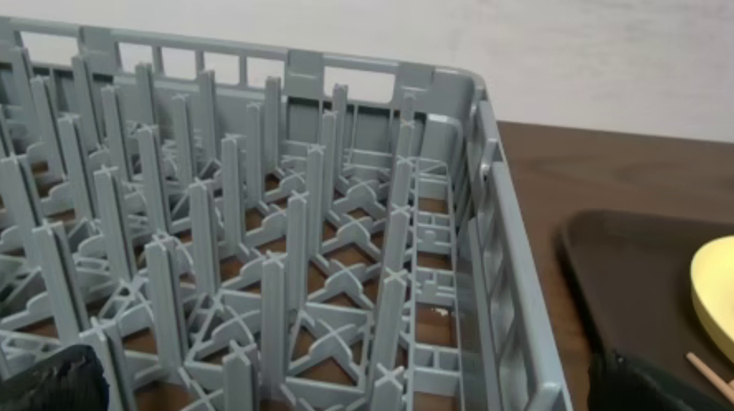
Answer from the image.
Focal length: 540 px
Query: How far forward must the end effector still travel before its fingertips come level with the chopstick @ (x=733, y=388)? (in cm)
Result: 14.9
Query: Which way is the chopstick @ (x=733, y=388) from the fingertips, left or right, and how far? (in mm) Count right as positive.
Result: 221
